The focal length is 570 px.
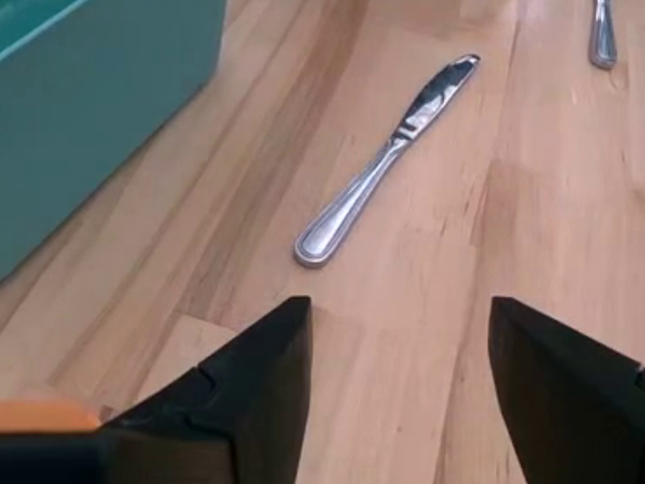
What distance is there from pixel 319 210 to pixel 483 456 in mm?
149

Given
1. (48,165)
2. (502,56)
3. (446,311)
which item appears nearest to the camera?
(48,165)

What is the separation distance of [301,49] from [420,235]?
16.5cm

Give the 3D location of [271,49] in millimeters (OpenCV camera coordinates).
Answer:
(-34, -131, 385)

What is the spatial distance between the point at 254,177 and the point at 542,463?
25.8 cm

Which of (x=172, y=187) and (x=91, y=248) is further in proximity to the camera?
(x=172, y=187)

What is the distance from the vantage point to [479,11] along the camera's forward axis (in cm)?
43.7

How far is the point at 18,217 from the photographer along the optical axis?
0.25 m

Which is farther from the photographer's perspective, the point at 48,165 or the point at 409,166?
the point at 409,166

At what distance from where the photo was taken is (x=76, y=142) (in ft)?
0.85

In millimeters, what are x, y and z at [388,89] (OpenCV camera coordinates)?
(45, -102, 374)

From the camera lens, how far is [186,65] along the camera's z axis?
1.036ft

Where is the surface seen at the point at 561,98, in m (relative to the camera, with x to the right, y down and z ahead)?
(0.169, -0.101, 0.389)

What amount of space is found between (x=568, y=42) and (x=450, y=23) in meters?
0.10

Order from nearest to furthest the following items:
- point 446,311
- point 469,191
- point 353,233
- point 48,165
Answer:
point 48,165, point 446,311, point 353,233, point 469,191

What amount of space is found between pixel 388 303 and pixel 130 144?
16.0 centimetres

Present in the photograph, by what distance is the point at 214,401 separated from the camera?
0.224ft

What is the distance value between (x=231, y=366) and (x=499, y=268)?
250 mm

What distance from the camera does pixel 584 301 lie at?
29.7 cm

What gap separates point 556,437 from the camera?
0.08 meters

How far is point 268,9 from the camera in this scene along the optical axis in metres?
0.41

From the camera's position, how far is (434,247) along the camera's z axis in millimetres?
307

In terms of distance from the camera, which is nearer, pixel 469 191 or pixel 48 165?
pixel 48 165
